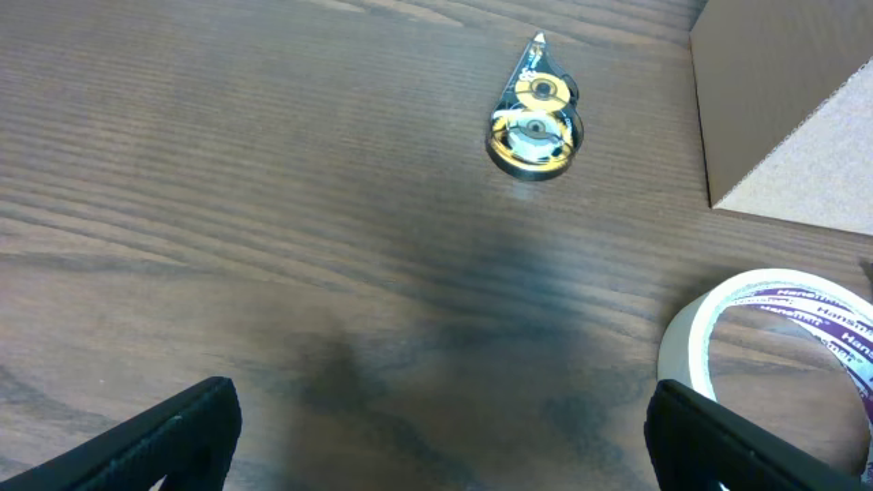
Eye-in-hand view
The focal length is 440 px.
(1) Compute the depth of the white tape roll in camera coordinates. Report lengths in centimetres. Round it. Use a full sentence.
Solution: The white tape roll lies at roughly 17 centimetres from the camera.
(2) Looking at the image, how far left or right of the fingertips is the white tape roll? Report lengths in centimetres. Round it. Use a full sentence.
Solution: The TCP must translate sideways to align with the white tape roll, by 15 centimetres to the right.
